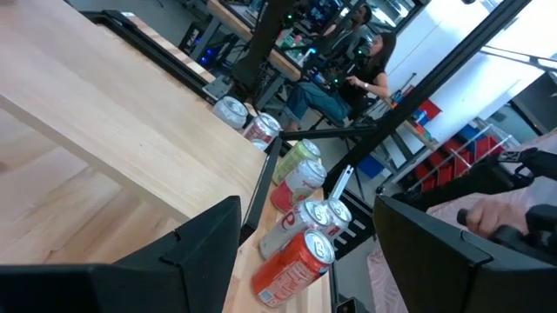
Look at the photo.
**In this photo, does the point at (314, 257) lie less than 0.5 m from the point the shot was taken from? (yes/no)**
yes

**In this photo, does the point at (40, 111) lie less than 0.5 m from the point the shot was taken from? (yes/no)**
yes

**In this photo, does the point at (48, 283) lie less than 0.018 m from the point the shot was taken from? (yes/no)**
no

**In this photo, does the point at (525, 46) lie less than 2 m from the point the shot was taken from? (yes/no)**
no

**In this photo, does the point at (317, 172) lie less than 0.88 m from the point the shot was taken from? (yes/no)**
yes

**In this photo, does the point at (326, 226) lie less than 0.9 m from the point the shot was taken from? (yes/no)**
yes

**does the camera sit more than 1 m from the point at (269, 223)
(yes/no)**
no

